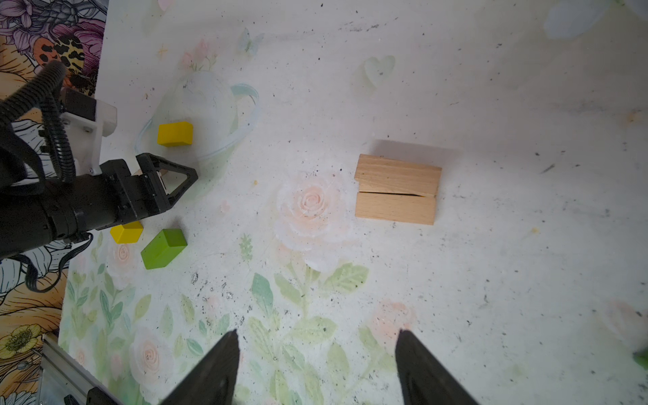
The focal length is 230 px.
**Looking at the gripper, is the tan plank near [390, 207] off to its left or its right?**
right

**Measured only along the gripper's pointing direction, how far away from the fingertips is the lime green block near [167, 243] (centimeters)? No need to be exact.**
about 21cm

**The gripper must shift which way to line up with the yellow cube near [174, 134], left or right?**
left

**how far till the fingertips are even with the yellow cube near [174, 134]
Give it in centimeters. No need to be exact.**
about 31cm

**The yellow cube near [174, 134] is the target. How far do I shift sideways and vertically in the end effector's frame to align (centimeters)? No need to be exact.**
left by 22cm and up by 3cm

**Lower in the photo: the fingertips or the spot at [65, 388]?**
the spot at [65, 388]

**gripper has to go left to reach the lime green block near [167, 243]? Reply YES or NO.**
YES

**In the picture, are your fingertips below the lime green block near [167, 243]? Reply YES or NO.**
YES

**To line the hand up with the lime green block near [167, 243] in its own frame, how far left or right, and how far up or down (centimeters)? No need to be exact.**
left by 21cm and down by 9cm

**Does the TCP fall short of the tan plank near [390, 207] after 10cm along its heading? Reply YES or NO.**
YES

